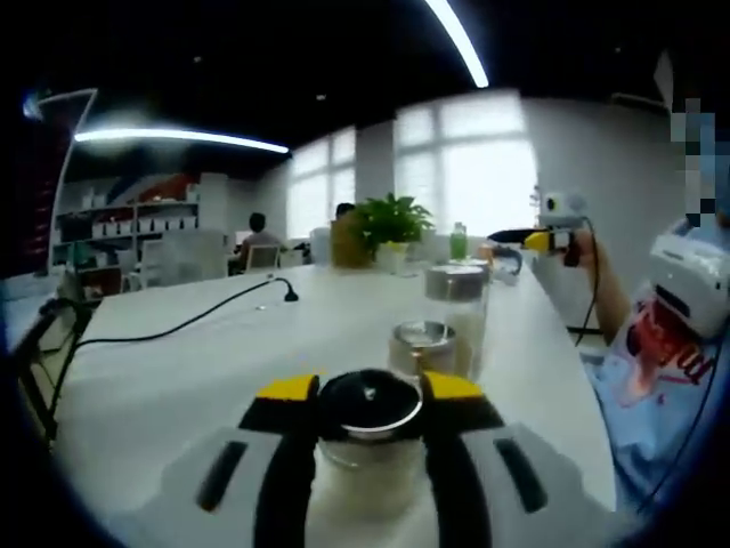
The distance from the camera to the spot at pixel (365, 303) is 55.4 cm.
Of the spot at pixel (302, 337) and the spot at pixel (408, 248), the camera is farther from the spot at pixel (408, 248).
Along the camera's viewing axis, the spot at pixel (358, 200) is 328.6 cm out.
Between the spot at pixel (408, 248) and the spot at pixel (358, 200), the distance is 228.5 cm.
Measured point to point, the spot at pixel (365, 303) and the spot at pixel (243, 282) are 56.8 cm apart.
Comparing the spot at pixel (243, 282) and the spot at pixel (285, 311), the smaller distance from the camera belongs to the spot at pixel (285, 311).
